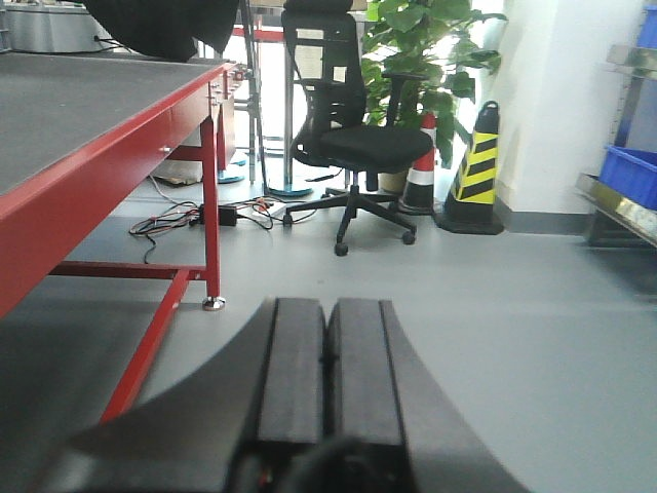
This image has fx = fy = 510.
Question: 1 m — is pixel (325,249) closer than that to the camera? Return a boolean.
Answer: false

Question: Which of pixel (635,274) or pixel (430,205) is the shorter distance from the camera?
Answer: pixel (635,274)

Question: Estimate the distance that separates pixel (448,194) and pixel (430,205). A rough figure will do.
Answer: about 0.1 m

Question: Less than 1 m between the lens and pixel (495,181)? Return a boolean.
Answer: false

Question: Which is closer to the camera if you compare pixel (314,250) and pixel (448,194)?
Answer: pixel (314,250)

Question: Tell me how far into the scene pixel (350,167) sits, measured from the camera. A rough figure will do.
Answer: about 2.2 m

